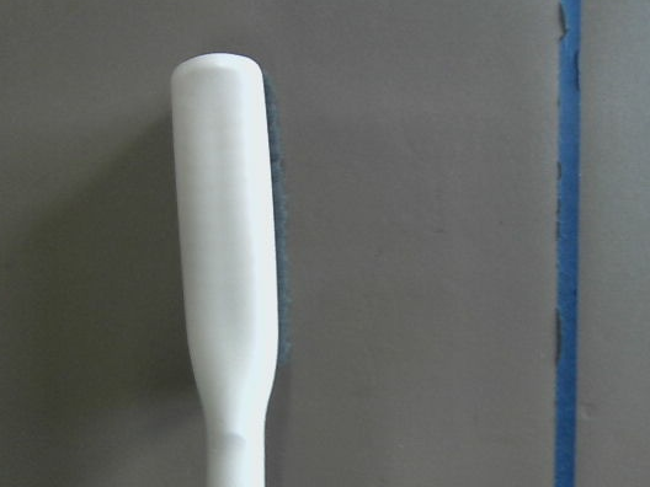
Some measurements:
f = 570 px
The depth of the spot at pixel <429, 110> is twenty-eight centimetres.
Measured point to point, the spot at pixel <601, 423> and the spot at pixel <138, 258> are twenty-five centimetres apart.
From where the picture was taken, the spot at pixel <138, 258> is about thirty centimetres away.
